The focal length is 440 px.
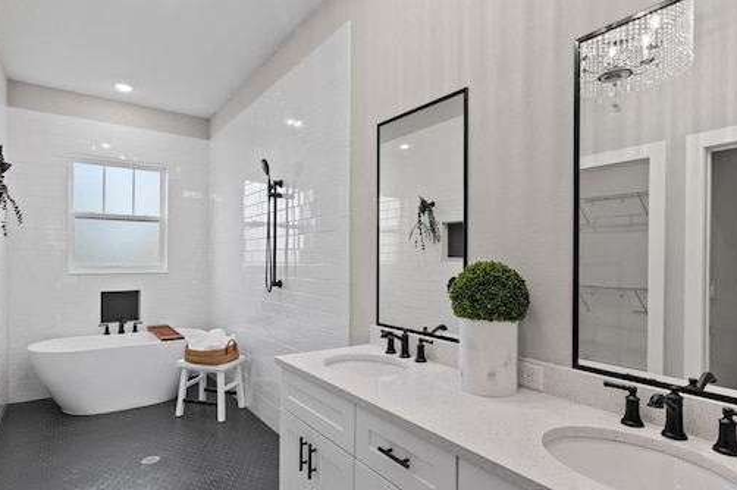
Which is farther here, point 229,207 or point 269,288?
point 229,207

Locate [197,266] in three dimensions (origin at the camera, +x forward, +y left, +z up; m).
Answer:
(5.01, 1.93, -0.25)

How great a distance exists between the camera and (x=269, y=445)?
10.4 feet

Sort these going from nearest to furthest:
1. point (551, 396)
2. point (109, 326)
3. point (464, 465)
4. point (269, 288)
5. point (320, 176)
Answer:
point (464, 465) < point (551, 396) < point (320, 176) < point (269, 288) < point (109, 326)

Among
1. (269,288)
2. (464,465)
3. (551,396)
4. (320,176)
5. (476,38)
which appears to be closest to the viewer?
(464,465)

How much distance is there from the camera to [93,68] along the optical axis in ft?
12.6

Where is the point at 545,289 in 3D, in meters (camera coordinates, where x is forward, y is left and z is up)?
(1.56, -0.62, -0.16)

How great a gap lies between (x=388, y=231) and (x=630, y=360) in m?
1.27

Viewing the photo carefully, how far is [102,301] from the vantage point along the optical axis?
4485 mm

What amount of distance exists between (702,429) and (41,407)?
15.9 ft

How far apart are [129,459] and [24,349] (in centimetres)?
206

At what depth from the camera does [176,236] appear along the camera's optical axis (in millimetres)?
4891

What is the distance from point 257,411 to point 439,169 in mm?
2713

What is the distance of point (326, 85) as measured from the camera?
287 cm

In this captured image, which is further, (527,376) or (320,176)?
(320,176)

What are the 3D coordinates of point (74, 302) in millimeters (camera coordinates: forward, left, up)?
(4356, 2895, -576)

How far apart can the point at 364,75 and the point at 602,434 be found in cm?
209

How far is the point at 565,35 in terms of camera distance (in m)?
1.53

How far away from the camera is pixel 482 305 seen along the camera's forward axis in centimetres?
152

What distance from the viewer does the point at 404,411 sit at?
1.34 metres

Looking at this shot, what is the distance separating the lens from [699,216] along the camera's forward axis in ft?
3.91

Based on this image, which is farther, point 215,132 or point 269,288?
point 215,132

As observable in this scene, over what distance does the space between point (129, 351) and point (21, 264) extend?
4.60ft
